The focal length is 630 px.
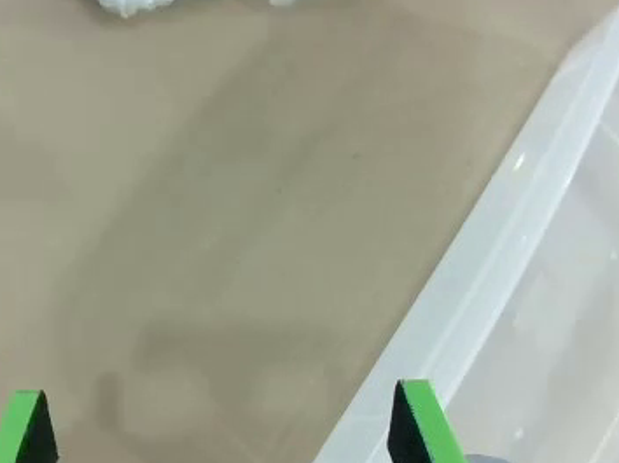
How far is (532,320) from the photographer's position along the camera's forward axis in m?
0.307

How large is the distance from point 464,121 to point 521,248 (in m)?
0.129

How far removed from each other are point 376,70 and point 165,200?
0.119 meters

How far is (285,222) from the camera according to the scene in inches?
10.88

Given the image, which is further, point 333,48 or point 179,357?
point 333,48

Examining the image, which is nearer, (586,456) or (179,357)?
(179,357)

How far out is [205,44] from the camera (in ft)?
0.905

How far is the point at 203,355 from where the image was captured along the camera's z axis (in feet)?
0.849

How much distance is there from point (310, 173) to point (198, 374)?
0.327ft

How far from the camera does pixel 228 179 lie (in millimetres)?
271

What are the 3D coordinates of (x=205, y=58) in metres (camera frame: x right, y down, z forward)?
(-0.045, -0.077, 0.275)

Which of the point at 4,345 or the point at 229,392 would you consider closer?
the point at 4,345

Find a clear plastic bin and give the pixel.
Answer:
(597, 280)

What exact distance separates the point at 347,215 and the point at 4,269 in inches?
5.89

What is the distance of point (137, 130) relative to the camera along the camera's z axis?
262mm

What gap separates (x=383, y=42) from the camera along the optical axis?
30.3 cm

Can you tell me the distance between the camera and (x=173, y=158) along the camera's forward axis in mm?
265

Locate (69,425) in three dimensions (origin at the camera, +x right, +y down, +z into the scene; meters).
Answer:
(-0.096, 0.080, 0.239)
